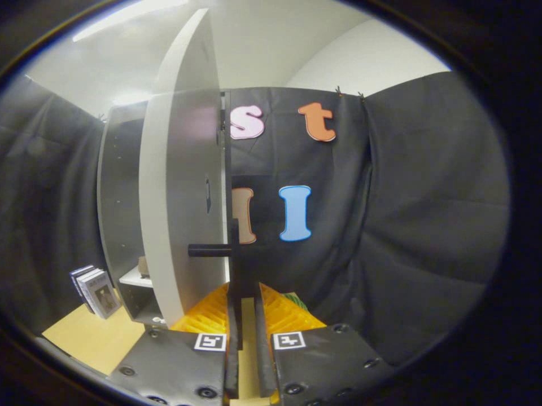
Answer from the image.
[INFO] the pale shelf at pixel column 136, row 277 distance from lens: 0.40 meters
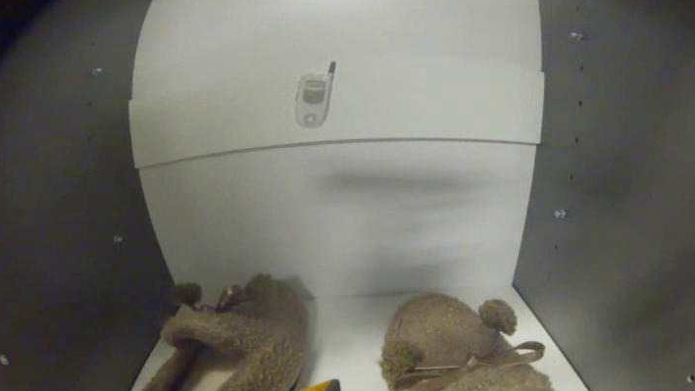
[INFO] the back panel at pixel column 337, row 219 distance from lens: 0.26 meters
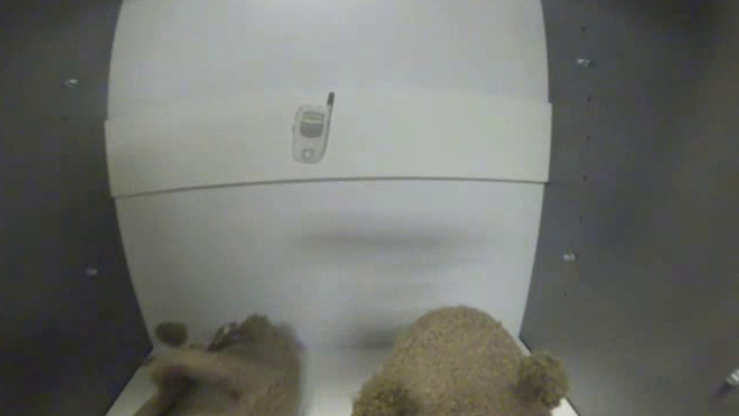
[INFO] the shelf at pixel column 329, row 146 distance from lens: 0.27 meters
